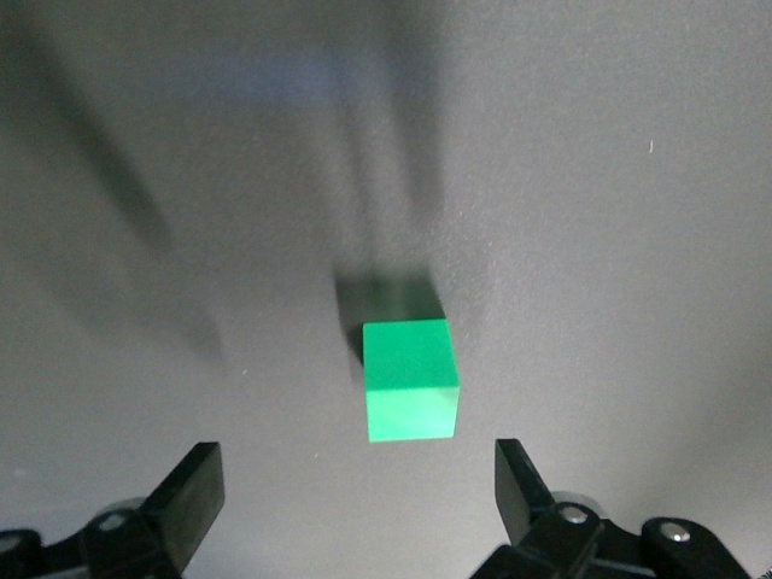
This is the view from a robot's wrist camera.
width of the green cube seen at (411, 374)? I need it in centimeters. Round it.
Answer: 3 cm
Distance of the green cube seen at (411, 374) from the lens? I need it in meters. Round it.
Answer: 0.17 m
